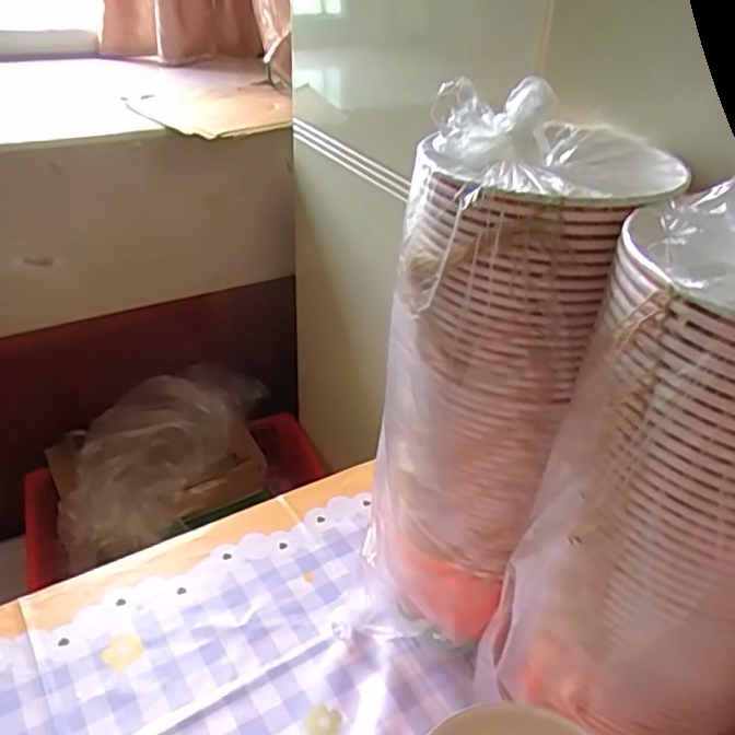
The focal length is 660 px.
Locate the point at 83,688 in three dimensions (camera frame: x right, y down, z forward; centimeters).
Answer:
(-24.2, 27.4, 56.7)

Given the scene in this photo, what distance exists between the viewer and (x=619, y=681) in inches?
14.91

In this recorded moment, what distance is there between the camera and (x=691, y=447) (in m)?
0.300

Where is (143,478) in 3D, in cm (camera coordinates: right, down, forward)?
(-35.3, 17.5, 104.9)

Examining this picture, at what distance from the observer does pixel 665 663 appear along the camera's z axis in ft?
1.187

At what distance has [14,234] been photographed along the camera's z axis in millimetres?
900

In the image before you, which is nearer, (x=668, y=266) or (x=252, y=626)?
(x=668, y=266)

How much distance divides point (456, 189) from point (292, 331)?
86.8 centimetres

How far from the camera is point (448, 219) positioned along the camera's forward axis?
0.404 m

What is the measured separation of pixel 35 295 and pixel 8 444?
0.240 m

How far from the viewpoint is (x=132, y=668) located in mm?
586

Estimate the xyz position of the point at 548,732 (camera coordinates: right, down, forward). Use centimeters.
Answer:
(9.9, 19.9, 36.3)

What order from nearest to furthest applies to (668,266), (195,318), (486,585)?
(668,266) → (486,585) → (195,318)

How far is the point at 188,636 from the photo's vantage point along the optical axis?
2.029 feet

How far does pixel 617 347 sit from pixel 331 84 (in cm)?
202.6

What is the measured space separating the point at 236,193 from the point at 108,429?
44.1 centimetres

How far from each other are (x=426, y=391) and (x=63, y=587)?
1.417 ft

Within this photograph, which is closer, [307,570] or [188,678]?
[188,678]

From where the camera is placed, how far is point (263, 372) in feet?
4.000

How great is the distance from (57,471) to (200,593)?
54.7cm

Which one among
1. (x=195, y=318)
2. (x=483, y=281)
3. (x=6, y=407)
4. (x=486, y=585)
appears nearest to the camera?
(x=483, y=281)

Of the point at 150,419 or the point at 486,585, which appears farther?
the point at 150,419

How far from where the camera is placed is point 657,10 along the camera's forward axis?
56.5 centimetres
